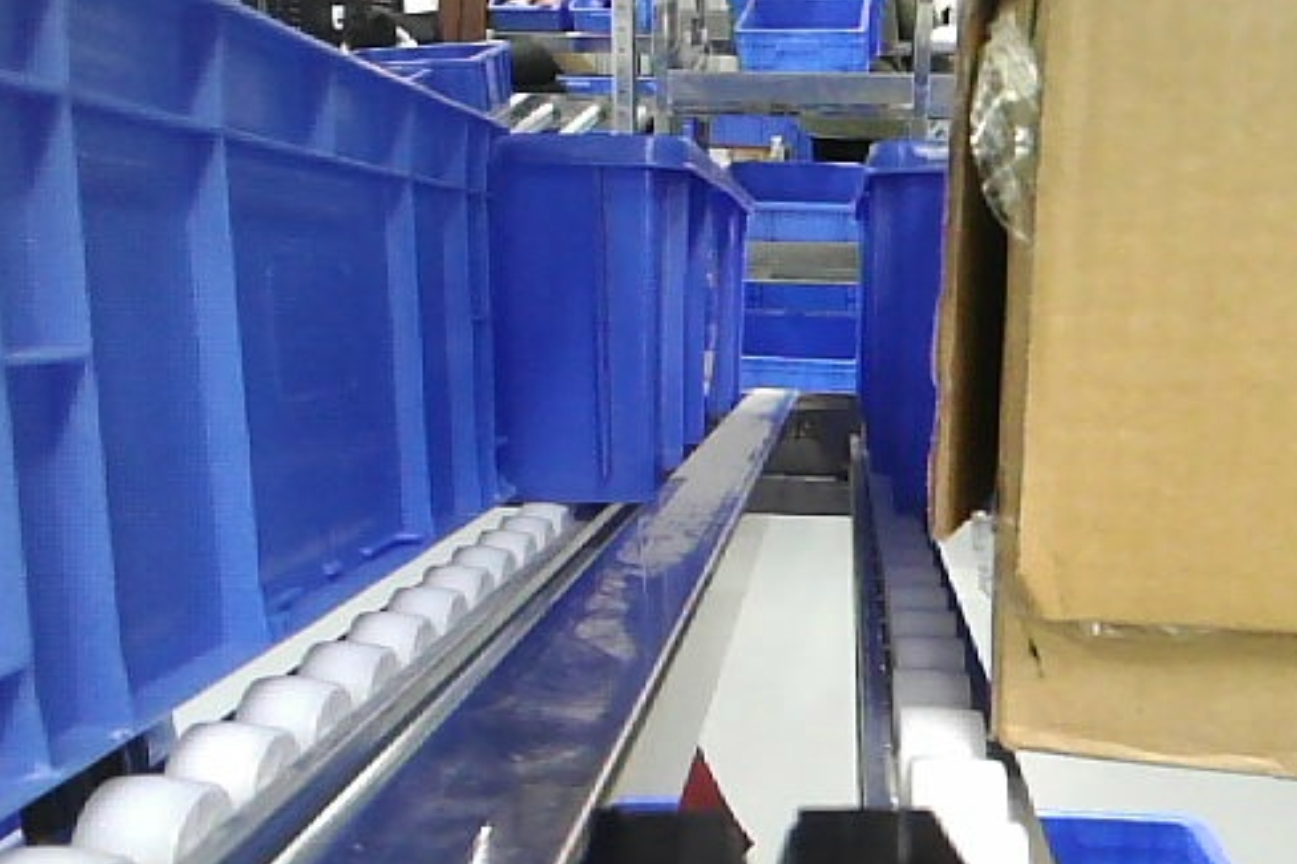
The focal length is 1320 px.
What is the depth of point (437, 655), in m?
0.41
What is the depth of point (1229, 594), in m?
0.28
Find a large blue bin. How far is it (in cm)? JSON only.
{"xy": [594, 214], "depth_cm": 59.0}
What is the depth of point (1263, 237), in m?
0.26
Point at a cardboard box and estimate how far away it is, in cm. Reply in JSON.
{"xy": [1279, 394], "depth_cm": 27.0}
